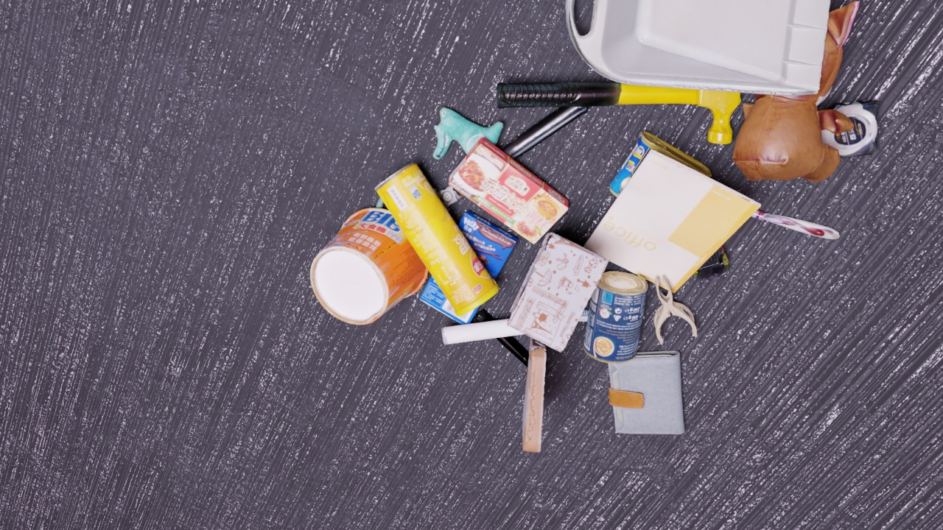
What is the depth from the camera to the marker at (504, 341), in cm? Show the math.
Edge pixels: (476, 312), (529, 356)
Actual size across the line of sight ≈ 10.3 cm
Apparent size = √((529 − 476)² + (356 − 312)²) = 69 px
Focal length ≈ 680 px
Depth = focal length × actual size ÷ apparent size = 680 × 10.3 ÷ 69 = 101.5 cm
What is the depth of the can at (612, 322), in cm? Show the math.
Edge pixels: (621, 271), (605, 362)
Actual size across the line of sight ≈ 12.9 cm
Apparent size = √((621 − 605)² + (362 − 271)²) = 92 px
Depth = focal length × actual size ÷ apparent size = 680 × 12.9 ÷ 92 = 95.3 cm
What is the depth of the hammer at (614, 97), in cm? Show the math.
Edge pixels: (496, 97), (730, 118)
Actual size across the line of sight ≈ 29.4 cm
Apparent size = √((730 − 496)² + (118 − 97)²) = 235 px
Depth = focal length × actual size ÷ apparent size = 680 × 29.4 ÷ 235 = 85.1 cm
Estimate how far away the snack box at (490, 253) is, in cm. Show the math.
Edge pixels: (492, 224), (441, 313)
Actual size across the line of sight ≈ 15.2 cm
Apparent size = √((492 − 441)² + (313 − 224)²) = 103 px
Depth = focal length × actual size ÷ apparent size = 680 × 15.2 ÷ 103 = 100.3 cm
